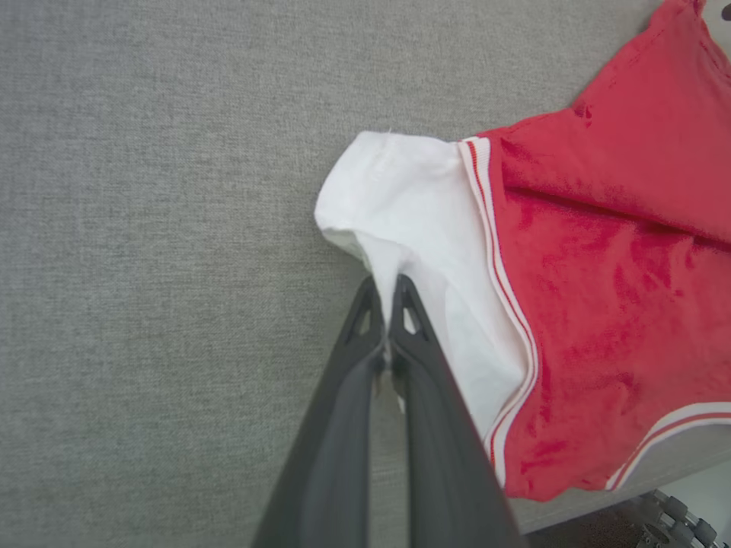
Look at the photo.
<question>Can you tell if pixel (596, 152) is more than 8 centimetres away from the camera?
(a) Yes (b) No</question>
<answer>(a)</answer>
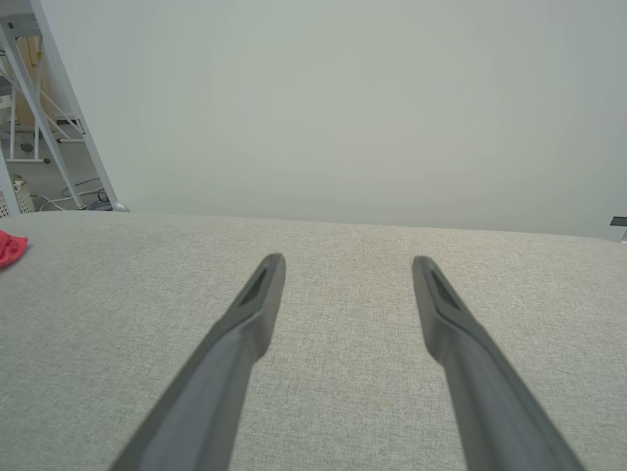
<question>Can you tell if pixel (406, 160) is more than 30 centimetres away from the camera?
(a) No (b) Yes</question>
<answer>(b)</answer>
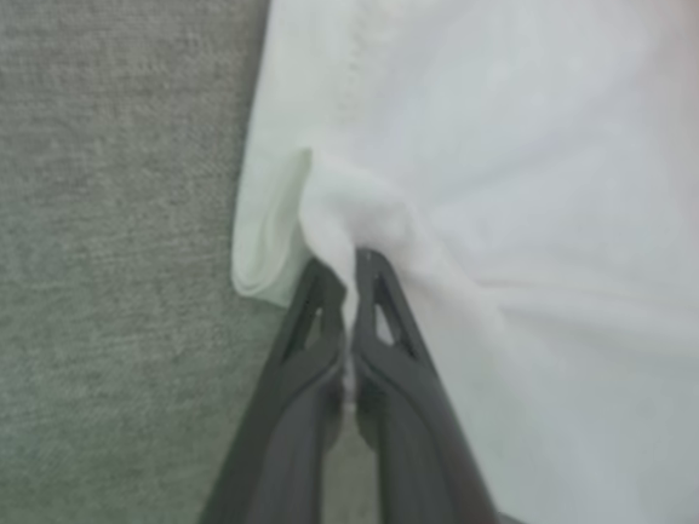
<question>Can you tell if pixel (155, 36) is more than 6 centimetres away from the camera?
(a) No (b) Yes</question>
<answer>(b)</answer>
